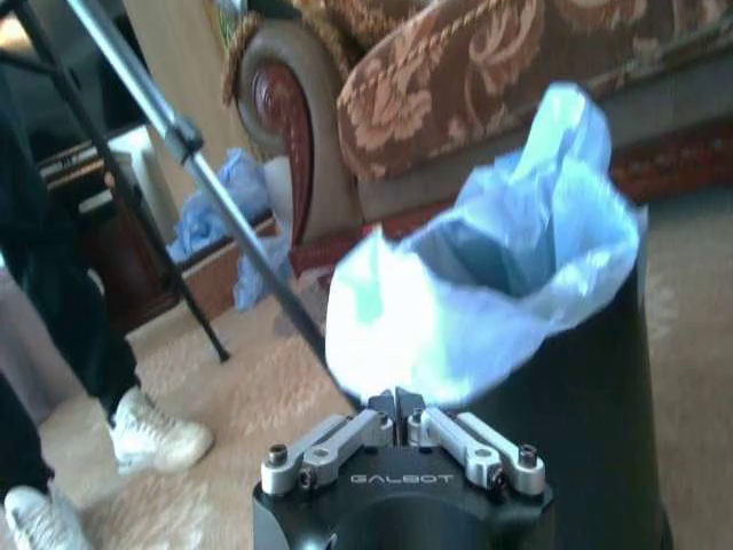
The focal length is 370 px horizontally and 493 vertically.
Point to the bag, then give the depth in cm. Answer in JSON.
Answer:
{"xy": [481, 311], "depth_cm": 24.6}

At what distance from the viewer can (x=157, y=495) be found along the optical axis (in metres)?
0.731

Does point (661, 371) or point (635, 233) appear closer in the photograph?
point (635, 233)

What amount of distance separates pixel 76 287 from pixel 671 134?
1.184m

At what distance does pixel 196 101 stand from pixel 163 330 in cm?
132.5

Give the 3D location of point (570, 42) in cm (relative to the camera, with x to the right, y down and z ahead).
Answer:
(34.2, -30.5, 63.0)

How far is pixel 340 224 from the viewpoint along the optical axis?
3.373 feet

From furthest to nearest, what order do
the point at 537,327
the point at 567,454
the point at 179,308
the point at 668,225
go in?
the point at 179,308 > the point at 668,225 > the point at 567,454 > the point at 537,327

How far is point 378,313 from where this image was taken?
0.311 metres

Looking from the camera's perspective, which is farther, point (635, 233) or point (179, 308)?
point (179, 308)

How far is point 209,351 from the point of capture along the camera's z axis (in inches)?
48.36

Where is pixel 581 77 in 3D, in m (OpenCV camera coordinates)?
(0.362, -0.263, 0.635)

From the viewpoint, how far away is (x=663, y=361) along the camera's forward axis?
0.529 meters

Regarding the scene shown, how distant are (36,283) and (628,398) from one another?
37.93 inches

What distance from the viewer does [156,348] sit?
1.459 meters

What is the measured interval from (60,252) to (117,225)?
1.376m

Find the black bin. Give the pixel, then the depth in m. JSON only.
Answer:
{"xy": [584, 401], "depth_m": 0.257}

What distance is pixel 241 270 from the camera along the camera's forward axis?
1.498 m

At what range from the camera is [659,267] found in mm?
688
